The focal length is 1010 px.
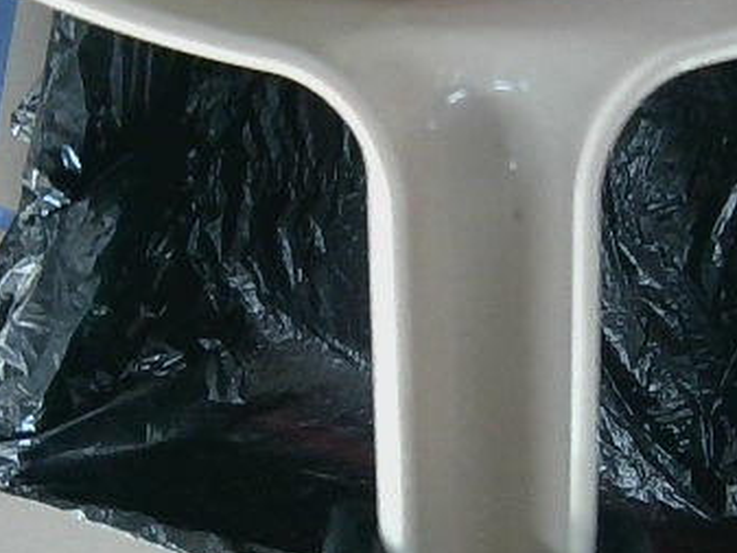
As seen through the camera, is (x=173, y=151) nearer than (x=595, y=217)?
No

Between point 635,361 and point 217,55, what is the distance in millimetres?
301

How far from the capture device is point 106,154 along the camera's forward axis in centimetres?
39.3

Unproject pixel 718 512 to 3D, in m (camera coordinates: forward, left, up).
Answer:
(0.402, -0.143, -0.096)

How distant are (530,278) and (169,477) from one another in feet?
1.029

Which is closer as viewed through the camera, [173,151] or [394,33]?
[394,33]

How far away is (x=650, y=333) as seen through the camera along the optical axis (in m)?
0.398

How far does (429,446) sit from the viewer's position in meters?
0.136

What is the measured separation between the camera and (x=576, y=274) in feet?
0.430

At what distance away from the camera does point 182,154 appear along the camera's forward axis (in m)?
0.399

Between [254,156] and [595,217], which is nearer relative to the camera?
[595,217]

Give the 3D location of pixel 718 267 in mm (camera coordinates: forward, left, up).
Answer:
(390, -136, 3)

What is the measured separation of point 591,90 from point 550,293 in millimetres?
26

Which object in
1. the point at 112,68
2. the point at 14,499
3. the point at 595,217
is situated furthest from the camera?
the point at 14,499

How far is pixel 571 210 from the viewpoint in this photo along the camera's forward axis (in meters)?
0.131

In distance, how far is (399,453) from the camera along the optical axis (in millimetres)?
136

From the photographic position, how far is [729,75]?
1.242 feet

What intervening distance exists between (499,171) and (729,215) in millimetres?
280

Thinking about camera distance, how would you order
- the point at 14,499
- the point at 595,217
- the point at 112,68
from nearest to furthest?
1. the point at 595,217
2. the point at 112,68
3. the point at 14,499

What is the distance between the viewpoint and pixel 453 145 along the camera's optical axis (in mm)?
134

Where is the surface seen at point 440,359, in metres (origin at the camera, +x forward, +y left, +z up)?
(0.135, -0.010, -0.011)
